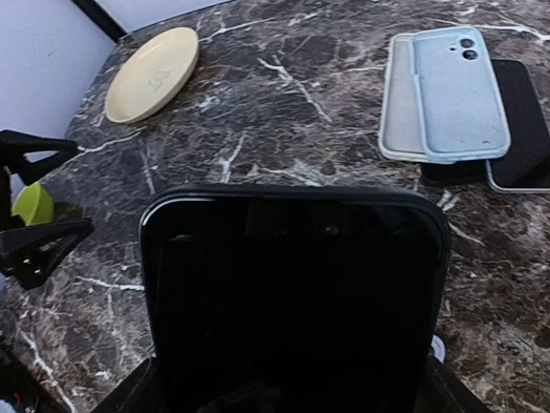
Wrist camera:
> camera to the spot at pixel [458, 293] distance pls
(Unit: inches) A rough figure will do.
10
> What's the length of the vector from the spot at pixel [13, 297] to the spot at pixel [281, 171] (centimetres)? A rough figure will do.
55
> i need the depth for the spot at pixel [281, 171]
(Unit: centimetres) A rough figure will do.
37
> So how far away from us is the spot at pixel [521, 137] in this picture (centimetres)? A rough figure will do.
26
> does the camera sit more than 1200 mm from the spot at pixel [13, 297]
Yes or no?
No.
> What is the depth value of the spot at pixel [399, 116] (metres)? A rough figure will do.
0.31
